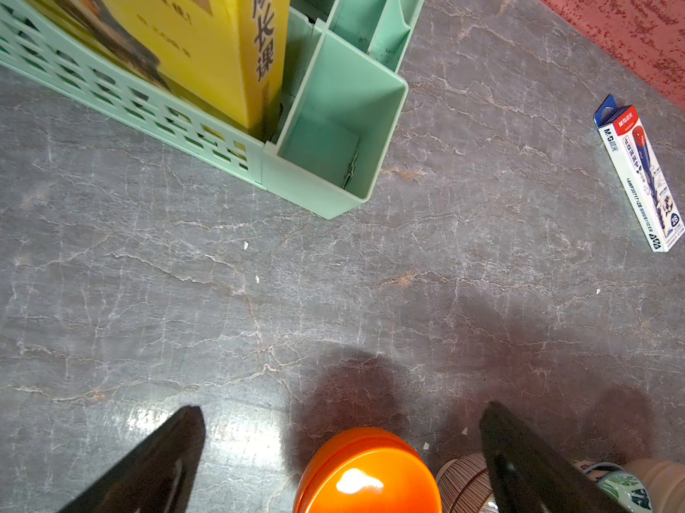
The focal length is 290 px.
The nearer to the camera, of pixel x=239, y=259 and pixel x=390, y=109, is pixel x=390, y=109.
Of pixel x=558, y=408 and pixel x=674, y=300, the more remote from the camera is pixel x=674, y=300.
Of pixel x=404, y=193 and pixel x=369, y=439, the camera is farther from pixel x=404, y=193.
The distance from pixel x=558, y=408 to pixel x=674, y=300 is 24.6 cm.
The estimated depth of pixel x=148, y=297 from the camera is 22.8 cm.
